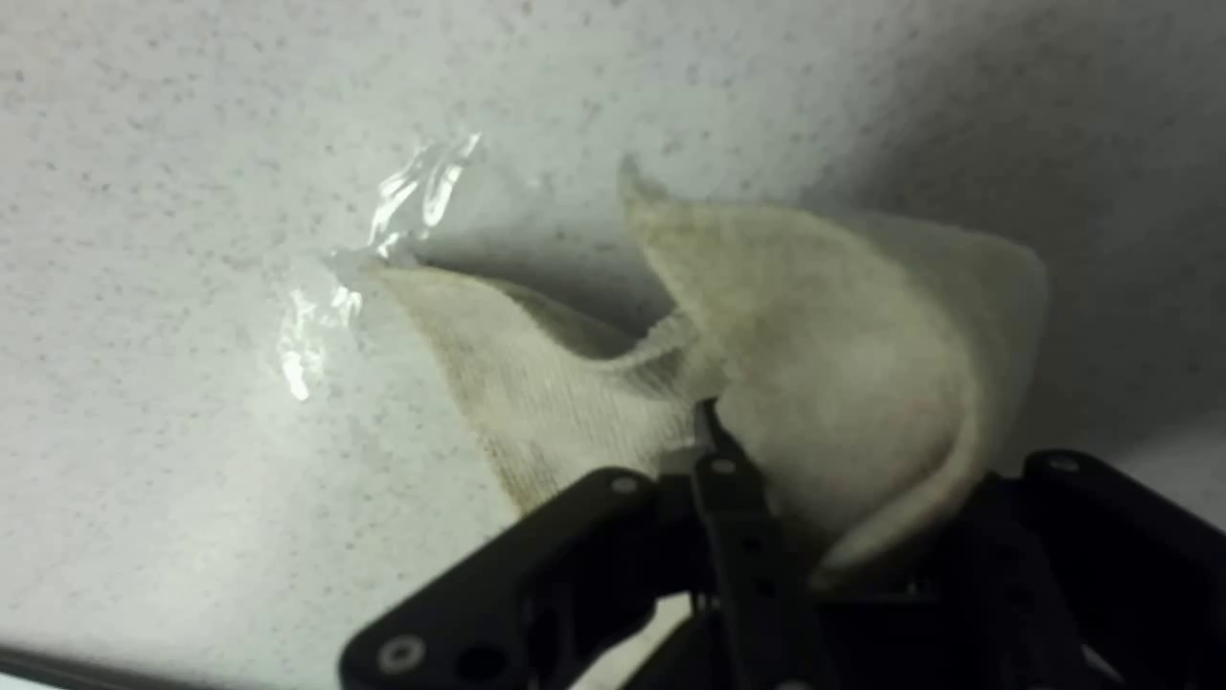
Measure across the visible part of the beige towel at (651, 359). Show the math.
Physical size ≈ 13.3 cm
Edge pixels: (407, 311), (1007, 431)
Apparent size = sqrt((1007 - 407)^2 + (431 - 311)^2) = 612 px
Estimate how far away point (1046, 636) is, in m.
0.077
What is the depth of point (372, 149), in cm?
16.2
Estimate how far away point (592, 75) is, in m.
0.146
